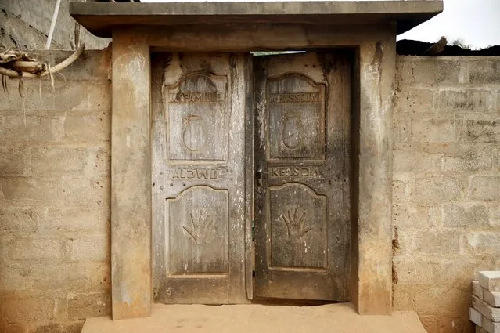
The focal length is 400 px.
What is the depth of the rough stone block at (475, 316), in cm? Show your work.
Opposite edges: (470, 307), (481, 326)
True size ~ 18.6 cm
Size in pixels = sqrt((481 - 470)**2 + (326 - 307)**2) = 22 px
Distance from the camera = focal length * true size / size in pixels = 400 * 18.6 / 22 = 338.2 cm
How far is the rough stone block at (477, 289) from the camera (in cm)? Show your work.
Opposite edges: (476, 280), (477, 297)
True size ~ 14.3 cm
Size in pixels = sqrt((477 - 476)**2 + (297 - 280)**2) = 17 px
Distance from the camera = focal length * true size / size in pixels = 400 * 14.3 / 17 = 336.5 cm
